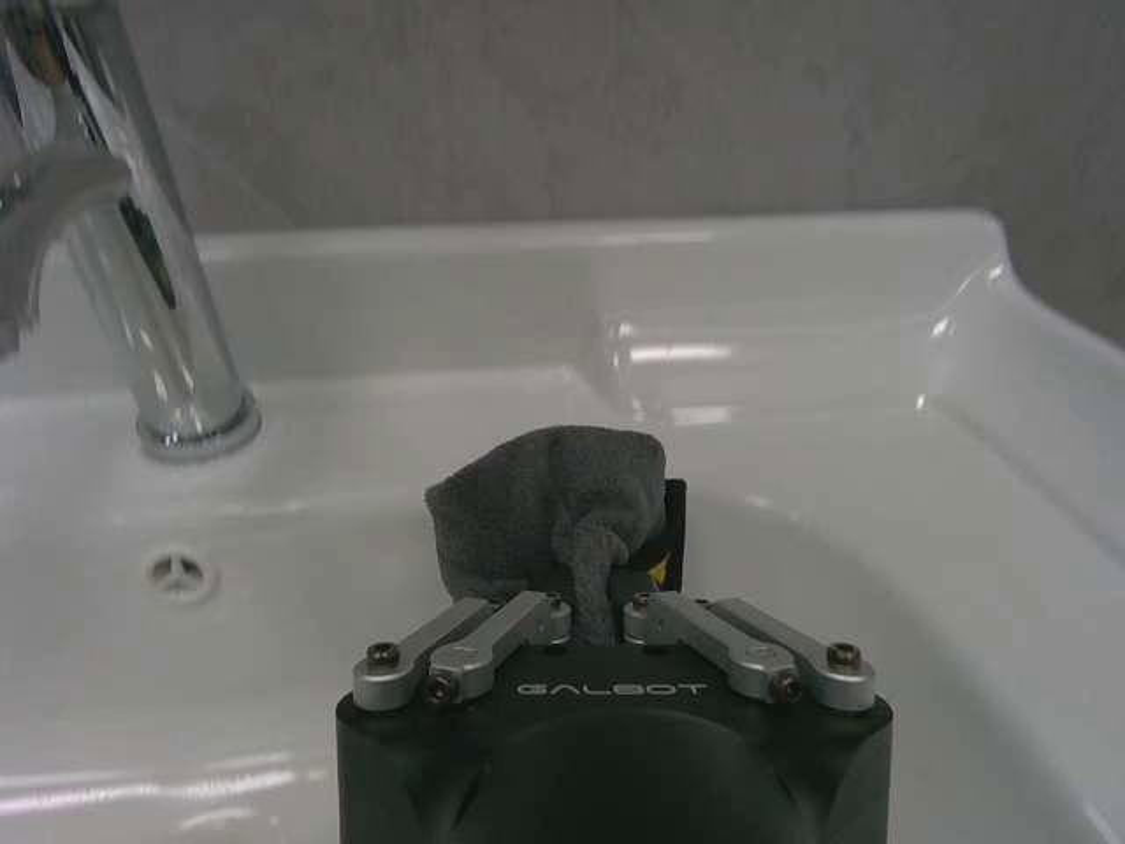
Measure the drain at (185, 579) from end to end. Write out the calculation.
Physical size ≈ 2.6 cm
Opposite edges: (146, 567), (211, 588)
Size in the image = √((211 − 146)² + (588 − 567)²) = 68 px
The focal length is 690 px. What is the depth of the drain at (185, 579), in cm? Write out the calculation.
Depth = focal length × physical size ÷ size in the image = 690 × 2.6 ÷ 68 = 26.4 cm
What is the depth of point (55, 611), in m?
0.266
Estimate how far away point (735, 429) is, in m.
0.320
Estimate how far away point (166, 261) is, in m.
0.245
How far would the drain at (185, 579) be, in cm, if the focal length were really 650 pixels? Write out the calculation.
Depth = focal length × physical size ÷ size in the image = 650 × 2.6 ÷ 68 = 24.9 cm
